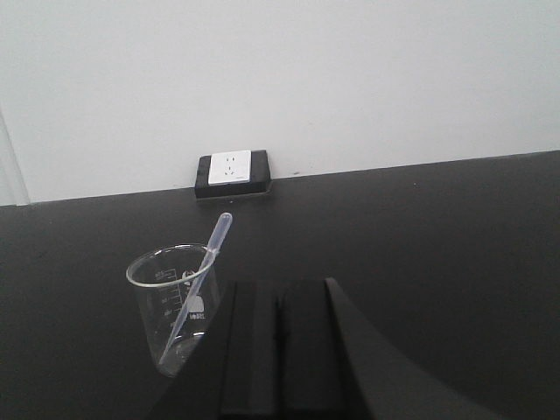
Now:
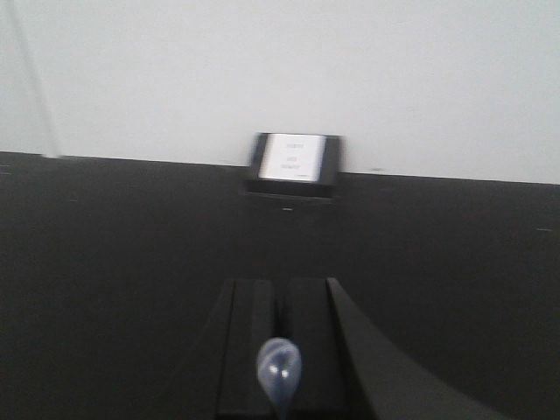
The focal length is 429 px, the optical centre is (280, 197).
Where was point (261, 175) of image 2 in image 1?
[207, 182]
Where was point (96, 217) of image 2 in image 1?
[73, 228]
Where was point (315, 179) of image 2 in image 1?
[249, 178]
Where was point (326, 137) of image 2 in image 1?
[251, 151]
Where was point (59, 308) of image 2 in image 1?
[55, 272]
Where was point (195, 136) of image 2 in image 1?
[150, 167]
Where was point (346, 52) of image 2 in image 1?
[258, 86]
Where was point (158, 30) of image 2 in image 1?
[116, 86]
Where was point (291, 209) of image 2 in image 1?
[233, 201]
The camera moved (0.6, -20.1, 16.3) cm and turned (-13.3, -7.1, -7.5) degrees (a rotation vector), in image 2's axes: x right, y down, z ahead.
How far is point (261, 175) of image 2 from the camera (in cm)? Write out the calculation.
Same point in image 1: (207, 182)
Lens distortion: small
Corrected for the turn = (207, 182) rotated by (13.3, 7.1, 7.5) degrees = (268, 74)
Shift in y = 74 - 175 = -101 px
Pixels from centre = 74 - 197 = -123 px
Depth = (focal length · move down - pixels from centre · move ahead) / shift = (429 · (-20.1) - (-123) · 16.3) / (-101) = (-8622.9 - (-2004.9)) / (-101) = -6618 / (-101) = 65.5 cm
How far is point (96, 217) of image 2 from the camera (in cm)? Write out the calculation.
Same point in image 1: (73, 228)
Lens distortion: small
Corrected for the turn = (73, 228) rotated by (13.3, 7.1, 7.5) degrees = (137, 106)
Shift in y = 106 - 217 = -111 px
Pixels from centre = 106 - 197 = -91 px
Depth = (focal length · move down - pixels from centre · move ahead) / shift = (429 · (-20.1) - (-91) · 16.3) / (-111) = (-8622.9 - (-1483.3)) / (-111) = -7139.6 / (-111) = 64.3 cm
